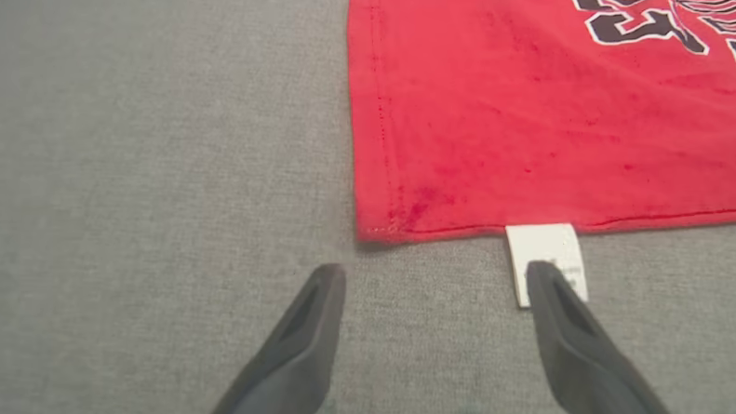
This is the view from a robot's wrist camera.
Estimate the distance from the camera to the red short-sleeved jersey @ 518,112. Report lengths in centimetres.
=> 20.4
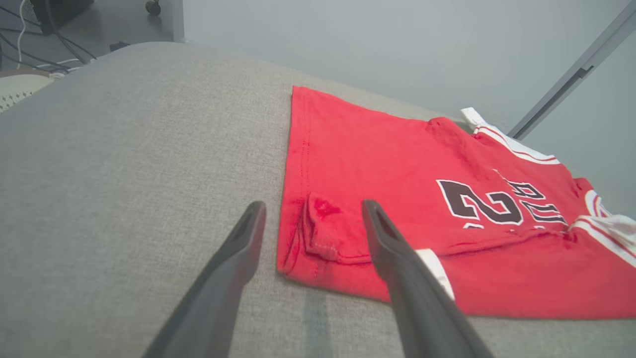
Estimate the distance from the camera to the garment @ 398,199. Report lengths in centimetres.
=> 19.9
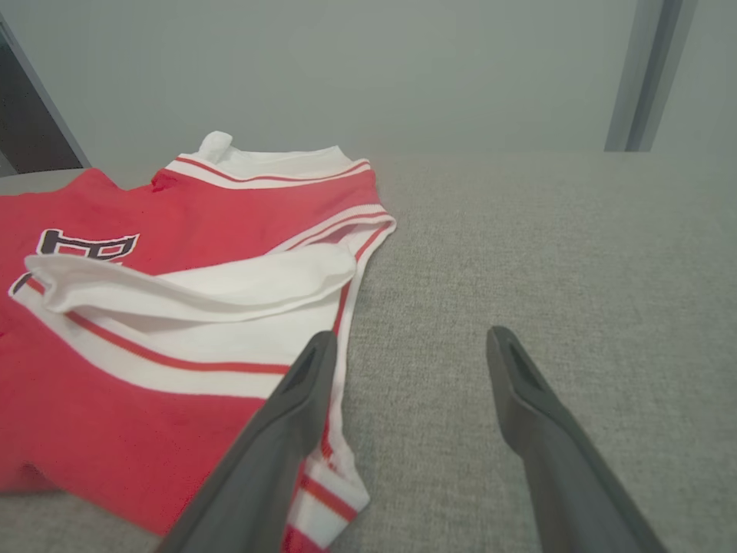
Estimate the distance from the camera to the point at 518,261. Report lengths in centimetres.
=> 17.8
